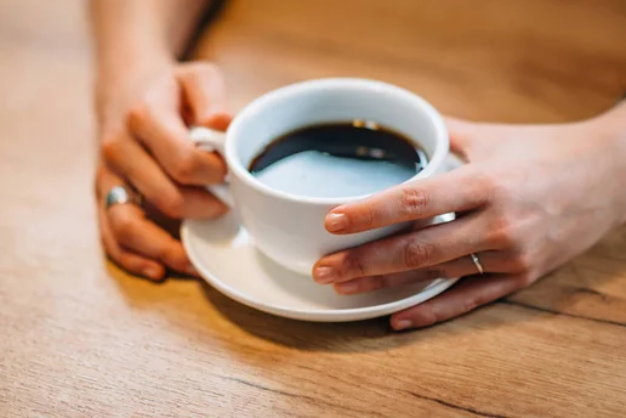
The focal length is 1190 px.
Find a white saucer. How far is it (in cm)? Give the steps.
Position in the image: (288, 286)
Endpoints: (188, 254), (443, 291)
Span in the image = sqrt((443 - 188)**2 + (291 - 254)**2) = 258 px
Real span ~ 11.8 cm
Depth = focal length * real span / span in the image = 1190 * 11.8 / 258 = 54.4 cm
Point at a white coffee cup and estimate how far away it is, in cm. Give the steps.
Position in the image: (302, 109)
Endpoints: (234, 209), (419, 97)
Span in the image = sqrt((419 - 234)**2 + (209 - 97)**2) = 216 px
Real span ~ 9.9 cm
Depth = focal length * real span / span in the image = 1190 * 9.9 / 216 = 54.5 cm
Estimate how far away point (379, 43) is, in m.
0.745
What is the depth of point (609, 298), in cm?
55.4
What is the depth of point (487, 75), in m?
0.712
